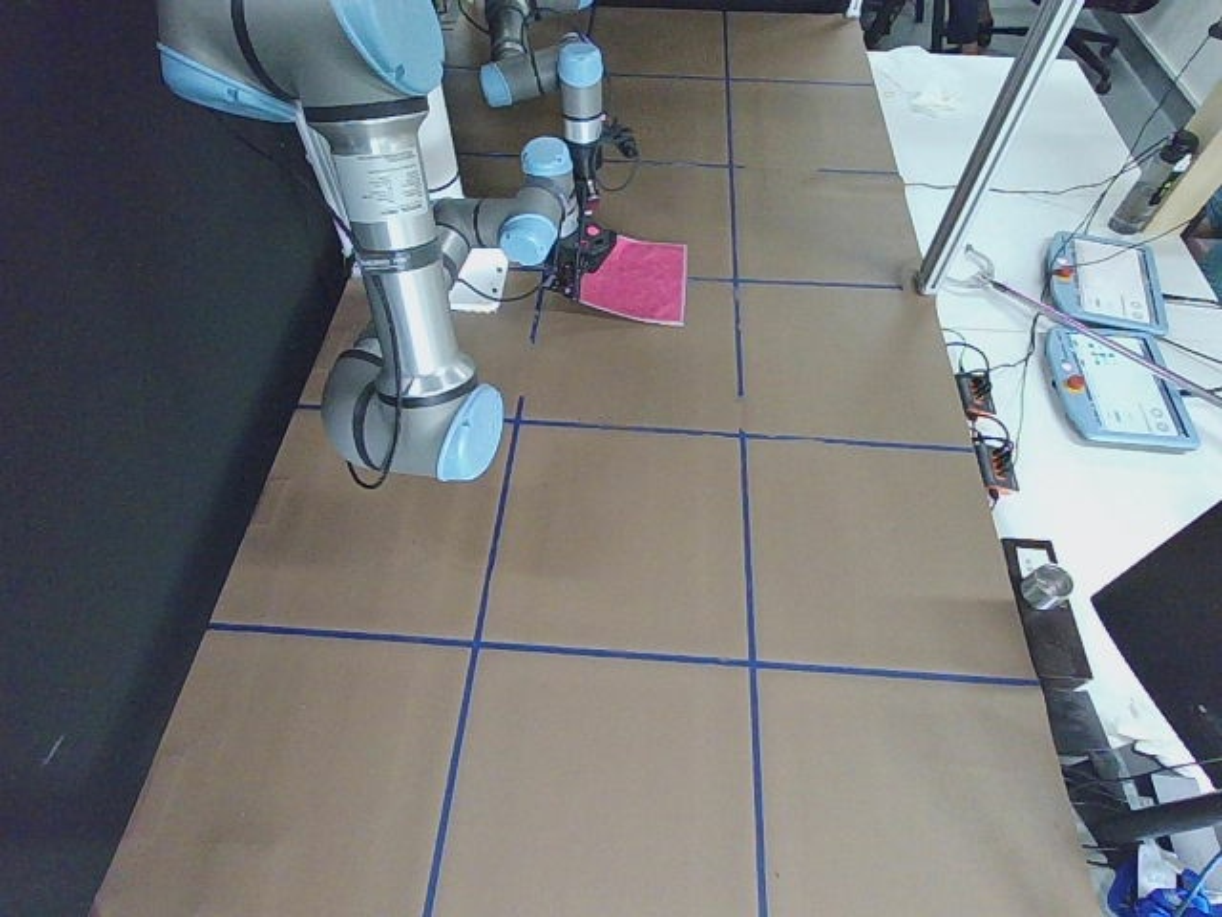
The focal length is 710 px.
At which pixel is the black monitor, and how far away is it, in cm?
(1161, 616), 89.0 cm
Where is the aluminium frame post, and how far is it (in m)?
(1043, 29), 1.021 m
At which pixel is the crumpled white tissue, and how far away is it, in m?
(930, 102), 2.038 m
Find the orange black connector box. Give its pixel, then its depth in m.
(974, 388), 1.378 m
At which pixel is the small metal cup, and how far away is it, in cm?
(1045, 587), 107.9 cm
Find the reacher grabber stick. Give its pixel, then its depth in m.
(986, 277), 1.594 m
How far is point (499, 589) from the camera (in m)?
1.069
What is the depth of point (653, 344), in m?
1.361
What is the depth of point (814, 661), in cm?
100.5
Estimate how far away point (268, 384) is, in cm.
136.1
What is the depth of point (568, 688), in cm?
98.4
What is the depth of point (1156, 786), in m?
0.979
